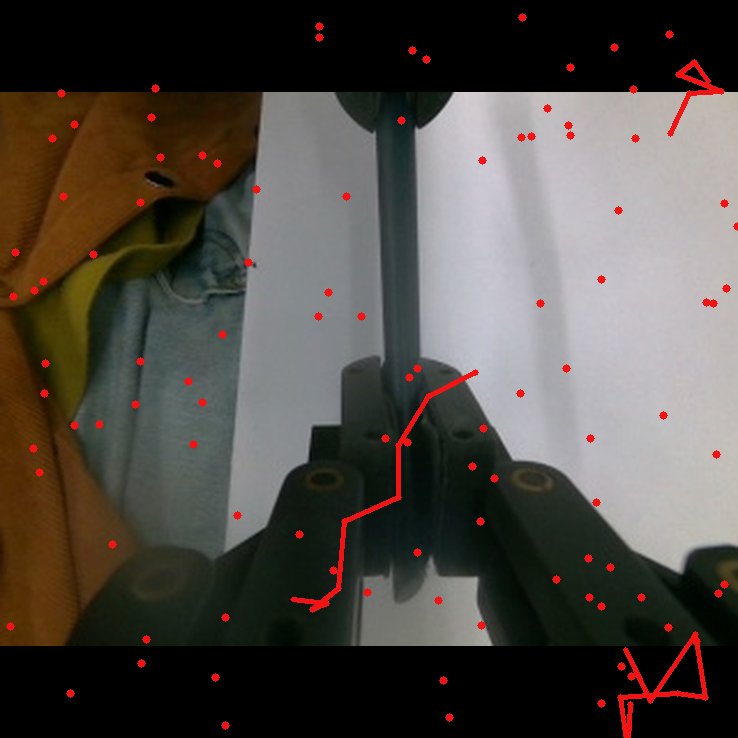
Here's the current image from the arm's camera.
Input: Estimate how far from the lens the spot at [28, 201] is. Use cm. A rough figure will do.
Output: 22
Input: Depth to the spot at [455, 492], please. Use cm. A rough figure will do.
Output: 8
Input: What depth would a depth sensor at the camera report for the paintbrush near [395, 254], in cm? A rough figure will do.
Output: 9
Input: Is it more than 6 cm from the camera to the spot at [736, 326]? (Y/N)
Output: Y
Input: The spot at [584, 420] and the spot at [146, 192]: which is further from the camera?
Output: spot at [146, 192]
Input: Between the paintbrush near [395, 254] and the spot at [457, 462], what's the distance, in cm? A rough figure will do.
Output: 4
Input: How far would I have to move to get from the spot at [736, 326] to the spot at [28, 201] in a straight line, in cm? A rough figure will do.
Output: 27
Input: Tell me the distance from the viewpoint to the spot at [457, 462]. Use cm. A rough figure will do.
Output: 8
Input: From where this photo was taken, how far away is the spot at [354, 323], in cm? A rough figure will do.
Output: 16
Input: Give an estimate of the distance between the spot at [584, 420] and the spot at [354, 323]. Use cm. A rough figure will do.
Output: 7
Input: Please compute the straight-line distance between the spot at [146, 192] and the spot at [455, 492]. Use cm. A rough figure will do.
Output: 21
